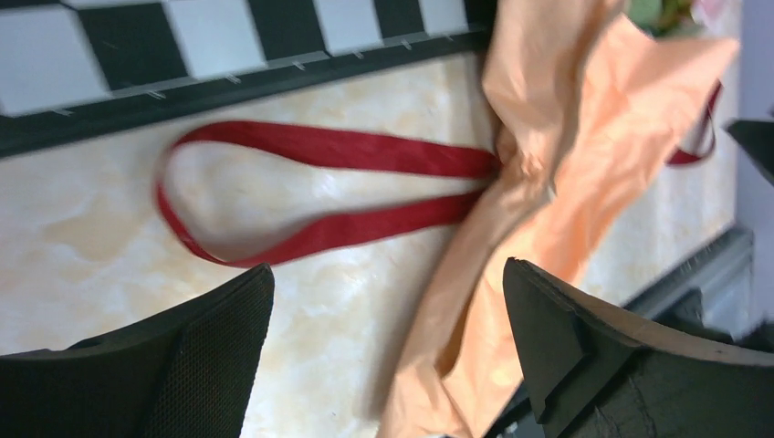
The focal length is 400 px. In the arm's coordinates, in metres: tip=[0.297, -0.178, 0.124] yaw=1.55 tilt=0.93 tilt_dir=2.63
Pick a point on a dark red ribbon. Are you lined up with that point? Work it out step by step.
Dark red ribbon: pixel (326, 148)
Where the gripper would land if lowered straight down: (297, 237)
Error right in the picture ≈ 0.019 m
Error up in the picture ≈ 0.055 m
Picture right, in the arm's axes = (cos(yaw), sin(yaw)) = (cos(1.55), sin(1.55)) = (0.021, 1.000)
Picture up, in the arm's axes = (-sin(yaw), cos(yaw)) = (-1.000, 0.021)
Move = error right * picture right + error up * picture up = 0.019 * (0.021, 1.000) + 0.055 * (-1.000, 0.021) = (-0.055, 0.020) m
New position = tip + move = (0.297, -0.178) + (-0.055, 0.020) = (0.242, -0.158) m
Length of the move = sqrt((-0.055)^2 + 0.020^2) = 0.059 m
Lined up (within 0.02 m)? 0.059 >= 0.02, so no
